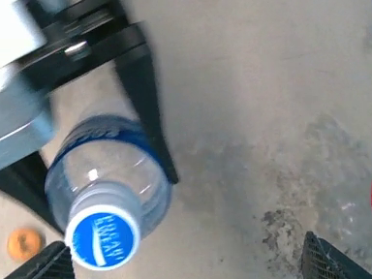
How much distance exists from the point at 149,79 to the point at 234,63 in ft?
1.187

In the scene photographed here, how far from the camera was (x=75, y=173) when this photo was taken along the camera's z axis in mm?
184

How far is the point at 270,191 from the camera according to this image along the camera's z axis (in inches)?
18.43

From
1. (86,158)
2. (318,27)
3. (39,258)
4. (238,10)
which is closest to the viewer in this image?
(39,258)

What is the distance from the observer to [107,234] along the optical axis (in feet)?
0.493

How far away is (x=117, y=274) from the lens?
381 mm

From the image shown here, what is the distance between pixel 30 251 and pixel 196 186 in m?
0.185

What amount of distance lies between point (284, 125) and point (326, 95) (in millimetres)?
94

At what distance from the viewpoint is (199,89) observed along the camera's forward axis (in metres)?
0.482

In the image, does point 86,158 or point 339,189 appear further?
point 339,189

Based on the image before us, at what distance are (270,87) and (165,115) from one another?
162 millimetres

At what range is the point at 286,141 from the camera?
1.641ft

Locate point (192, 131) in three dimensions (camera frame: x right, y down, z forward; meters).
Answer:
(0.007, -0.010, 0.460)

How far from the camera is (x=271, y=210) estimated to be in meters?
0.460

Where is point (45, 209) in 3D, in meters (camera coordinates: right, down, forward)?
(-0.071, 0.035, 0.190)

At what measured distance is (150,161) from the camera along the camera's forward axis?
0.190 m

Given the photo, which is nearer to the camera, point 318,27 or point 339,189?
point 339,189
